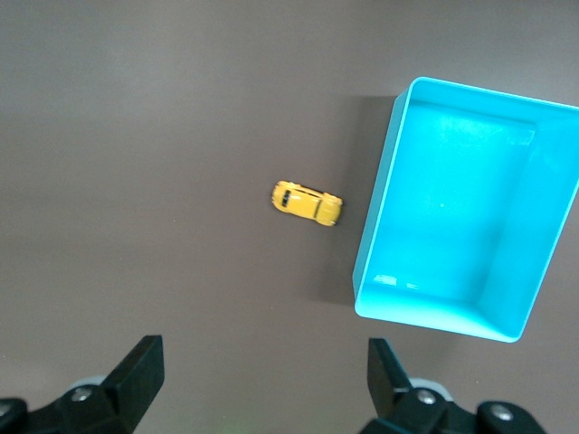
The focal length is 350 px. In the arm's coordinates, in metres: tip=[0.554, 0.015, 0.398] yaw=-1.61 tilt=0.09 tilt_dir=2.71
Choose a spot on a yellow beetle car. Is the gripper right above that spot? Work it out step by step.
Yellow beetle car: pixel (296, 199)
Where the gripper would land: (290, 208)
Error right in the image: about 0.008 m
Error up in the image: about 0.014 m
Image right, in the arm's axes = (cos(yaw), sin(yaw)) = (cos(-1.61), sin(-1.61)) = (-0.039, -0.999)
Image up, in the arm's axes = (-sin(yaw), cos(yaw)) = (0.999, -0.039)
Move = error right * image right + error up * image up = 0.008 * (-0.039, -0.999) + 0.014 * (0.999, -0.039) = (0.014, -0.009) m
New position = tip + move = (0.554, 0.015) + (0.014, -0.009) = (0.568, 0.006) m
Distance to move = sqrt(0.014^2 + (-0.009)^2) = 0.017 m
Lined up (within 0.02 m)? 0.017 < 0.02, so yes
